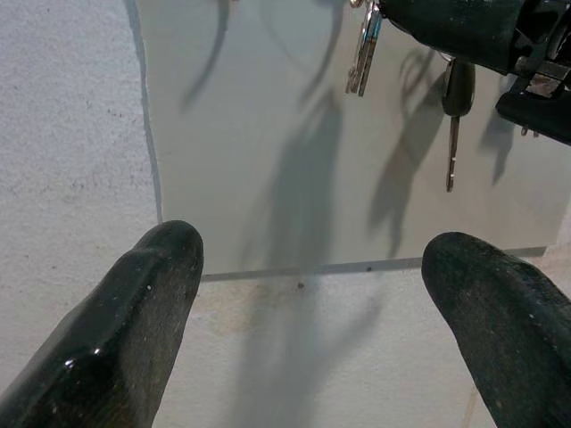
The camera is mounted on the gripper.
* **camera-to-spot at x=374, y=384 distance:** 31.5 cm
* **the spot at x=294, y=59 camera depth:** 20.1 cm
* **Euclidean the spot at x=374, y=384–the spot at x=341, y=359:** 4.6 cm
